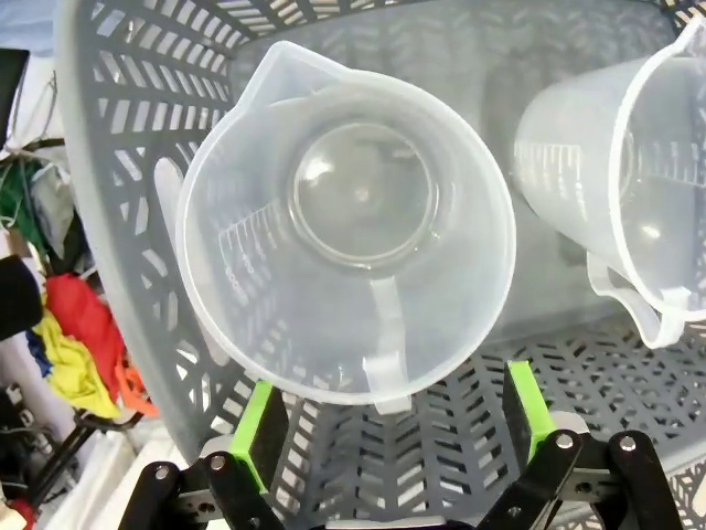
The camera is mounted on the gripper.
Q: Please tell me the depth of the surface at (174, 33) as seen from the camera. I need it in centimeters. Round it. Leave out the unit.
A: 13
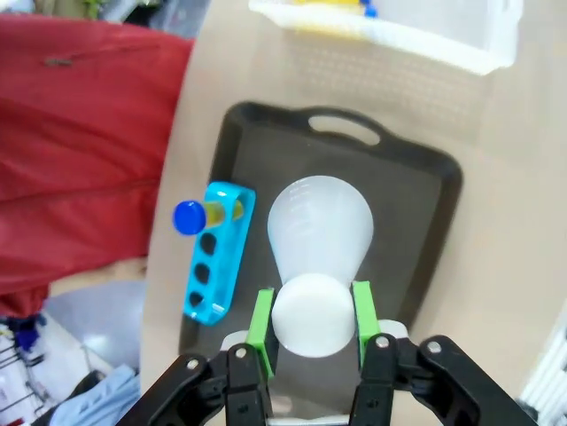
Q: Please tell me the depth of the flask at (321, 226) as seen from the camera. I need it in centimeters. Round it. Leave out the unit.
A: 19
